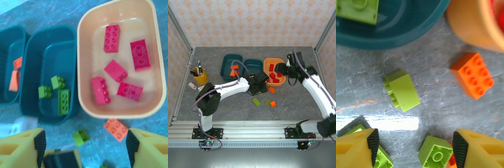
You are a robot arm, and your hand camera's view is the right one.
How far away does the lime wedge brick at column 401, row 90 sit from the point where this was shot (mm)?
About 121 millimetres from the camera.
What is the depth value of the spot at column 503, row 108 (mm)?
219 millimetres.
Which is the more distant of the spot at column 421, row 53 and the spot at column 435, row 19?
The spot at column 421, row 53 is further.
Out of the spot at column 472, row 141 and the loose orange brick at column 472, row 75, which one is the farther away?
the loose orange brick at column 472, row 75
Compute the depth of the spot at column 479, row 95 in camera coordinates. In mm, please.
167 millimetres or so.
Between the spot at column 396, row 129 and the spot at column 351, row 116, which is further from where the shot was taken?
That's the spot at column 396, row 129.
